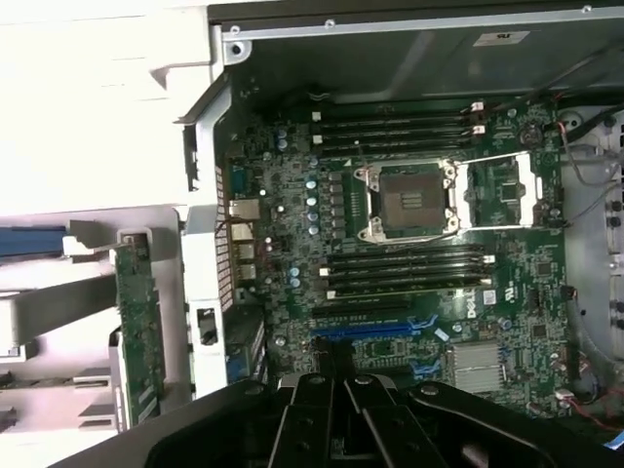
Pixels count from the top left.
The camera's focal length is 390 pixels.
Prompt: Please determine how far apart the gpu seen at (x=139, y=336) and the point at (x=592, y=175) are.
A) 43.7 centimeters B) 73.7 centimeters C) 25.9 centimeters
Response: A) 43.7 centimeters

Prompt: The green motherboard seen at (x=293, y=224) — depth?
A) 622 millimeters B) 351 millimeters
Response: B) 351 millimeters

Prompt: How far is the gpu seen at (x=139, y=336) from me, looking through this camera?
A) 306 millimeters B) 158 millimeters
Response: A) 306 millimeters

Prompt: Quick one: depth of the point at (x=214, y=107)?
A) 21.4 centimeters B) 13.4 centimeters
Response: A) 21.4 centimeters

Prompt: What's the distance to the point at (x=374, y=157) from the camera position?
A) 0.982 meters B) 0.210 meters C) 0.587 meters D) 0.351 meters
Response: D) 0.351 meters

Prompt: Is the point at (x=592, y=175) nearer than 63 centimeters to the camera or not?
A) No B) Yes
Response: B) Yes

